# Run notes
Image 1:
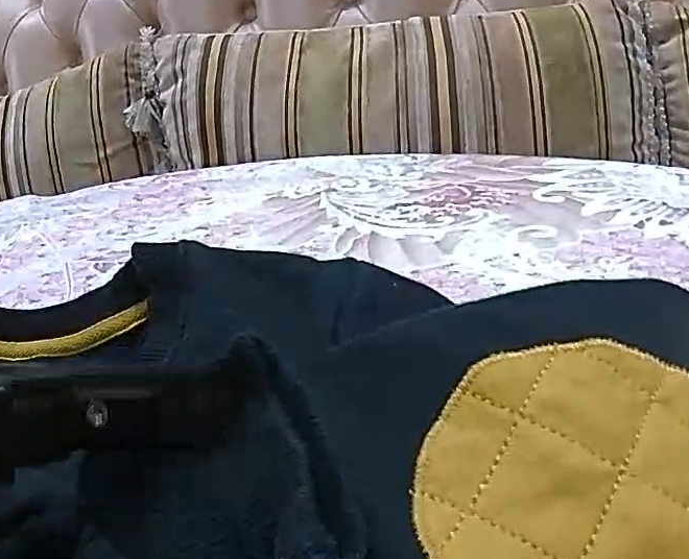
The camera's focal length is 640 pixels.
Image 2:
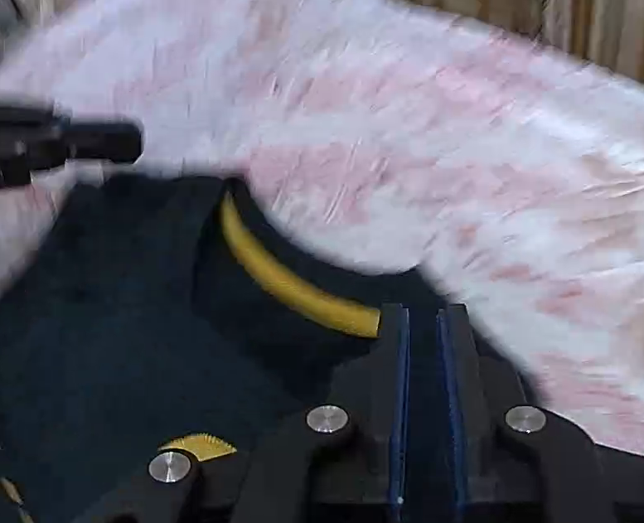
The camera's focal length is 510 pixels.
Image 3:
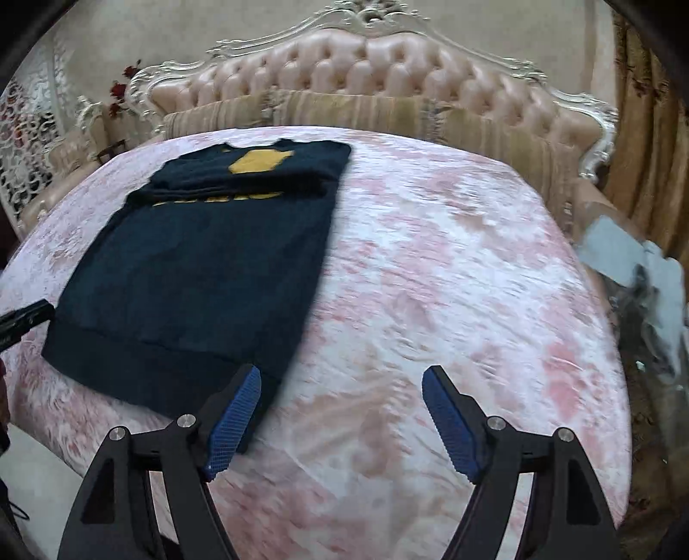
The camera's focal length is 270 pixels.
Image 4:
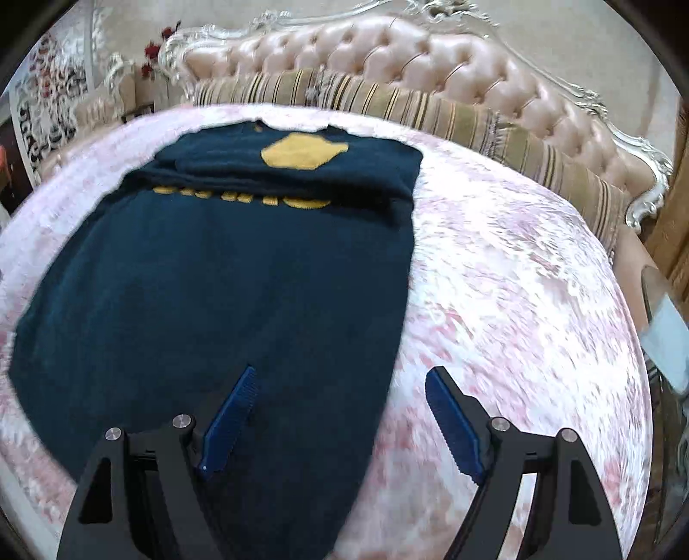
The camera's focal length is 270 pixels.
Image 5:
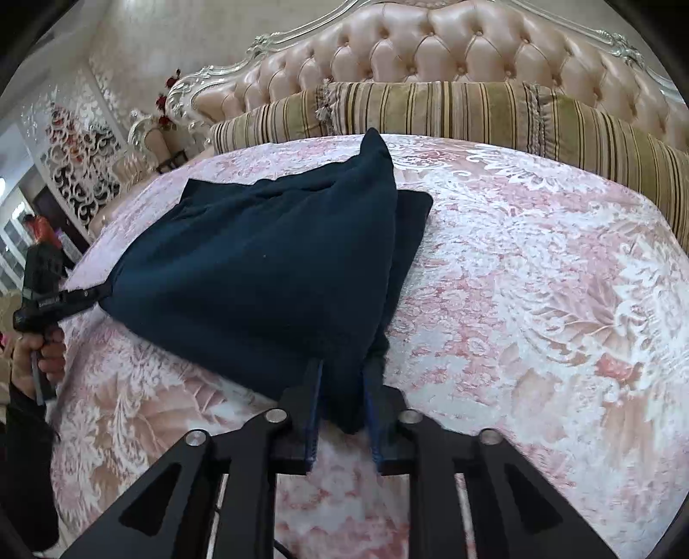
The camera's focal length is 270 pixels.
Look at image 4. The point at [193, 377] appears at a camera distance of 4.9 in.
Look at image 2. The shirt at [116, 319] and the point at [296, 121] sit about 6.1 in from each other.
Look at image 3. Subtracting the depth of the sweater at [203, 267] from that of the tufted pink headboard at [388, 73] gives 17.7 in.
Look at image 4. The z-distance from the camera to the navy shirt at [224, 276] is 6.7 in.
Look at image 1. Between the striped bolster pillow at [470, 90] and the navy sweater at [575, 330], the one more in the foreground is the navy sweater.
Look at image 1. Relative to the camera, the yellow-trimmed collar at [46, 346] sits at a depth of 10.4 in.
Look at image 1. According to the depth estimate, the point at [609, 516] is 4.7 in from the camera.
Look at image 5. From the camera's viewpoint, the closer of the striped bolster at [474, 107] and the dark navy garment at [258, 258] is the dark navy garment.
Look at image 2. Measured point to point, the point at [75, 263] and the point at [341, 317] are 6.0 in apart.
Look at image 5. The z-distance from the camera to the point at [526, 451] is 3.6 in.
